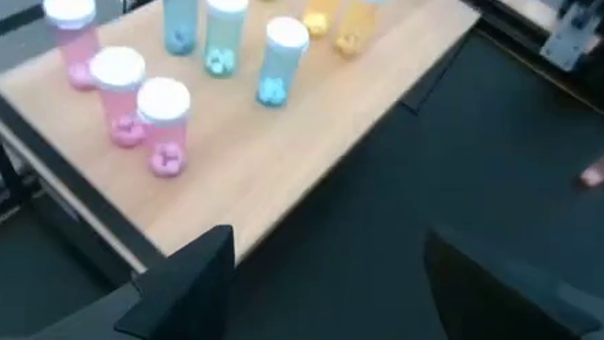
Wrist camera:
Q: Which is the closer of the two, the surface at x=407, y=30 or the surface at x=257, y=150? Reply in plain English.
A: Of the surface at x=407, y=30 and the surface at x=257, y=150, the camera is closer to the surface at x=257, y=150.
Q: What's the distance to the medicine bottles located at x=213, y=32 from the camera position? Reply in plain English.
A: The distance between the lens and the medicine bottles located at x=213, y=32 is 28.8 centimeters.
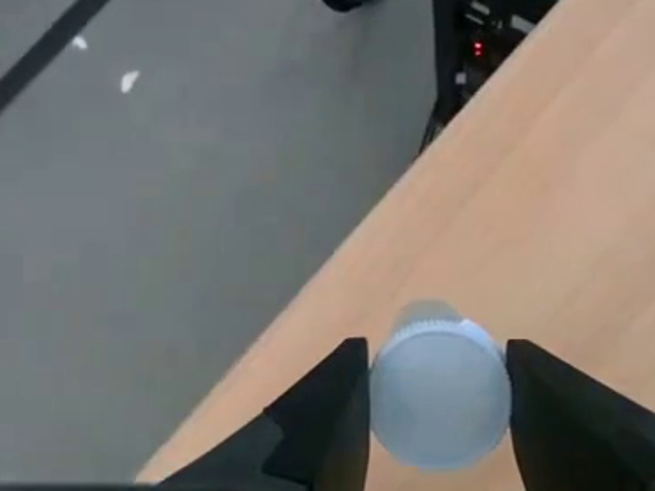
Q: Which is the closer of the two, the surface at x=253, y=138 or the blue bottle located at x=438, y=394? Reply in plain English.
A: Of the surface at x=253, y=138 and the blue bottle located at x=438, y=394, the camera is closer to the blue bottle located at x=438, y=394.
Q: What's the distance to the surface at x=150, y=403 from the camera position? Reply in plain English.
A: The distance between the lens and the surface at x=150, y=403 is 122.2 centimeters.
